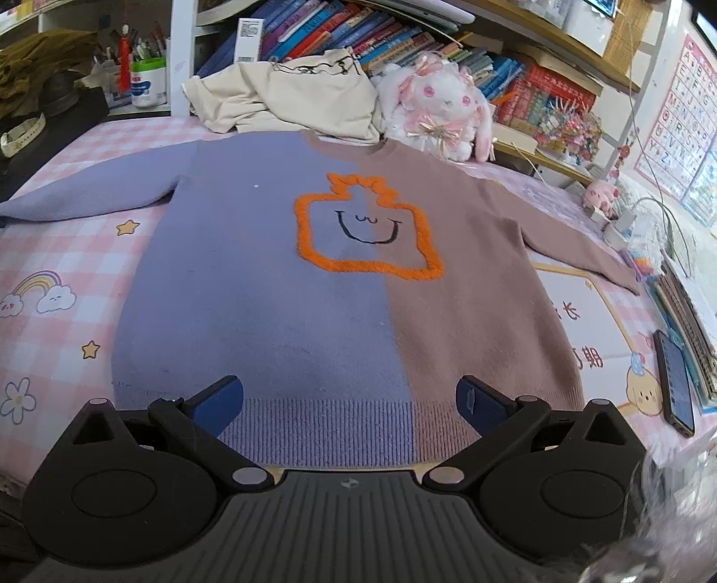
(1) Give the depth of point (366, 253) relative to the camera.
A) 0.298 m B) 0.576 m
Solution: A) 0.298 m
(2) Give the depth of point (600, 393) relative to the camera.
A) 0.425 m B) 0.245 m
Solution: B) 0.245 m
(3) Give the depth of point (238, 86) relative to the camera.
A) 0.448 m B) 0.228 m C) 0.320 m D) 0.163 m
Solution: A) 0.448 m
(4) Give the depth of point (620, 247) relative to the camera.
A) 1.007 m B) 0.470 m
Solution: B) 0.470 m
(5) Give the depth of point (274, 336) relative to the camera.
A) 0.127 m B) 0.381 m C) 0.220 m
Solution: C) 0.220 m
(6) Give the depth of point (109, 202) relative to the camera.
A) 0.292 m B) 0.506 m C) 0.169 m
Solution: A) 0.292 m
